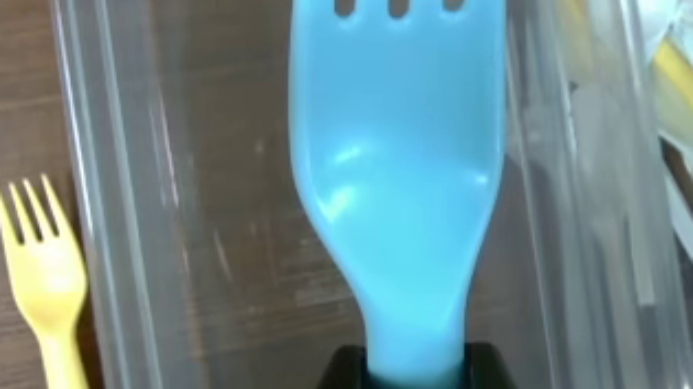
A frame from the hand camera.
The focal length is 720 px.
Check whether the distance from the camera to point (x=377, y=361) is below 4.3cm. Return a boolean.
False
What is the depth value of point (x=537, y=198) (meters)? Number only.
0.300
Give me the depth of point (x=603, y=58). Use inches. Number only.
11.2
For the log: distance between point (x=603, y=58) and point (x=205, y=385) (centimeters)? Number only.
20.7
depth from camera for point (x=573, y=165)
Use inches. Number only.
11.8
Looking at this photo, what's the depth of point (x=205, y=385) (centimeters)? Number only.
29.0
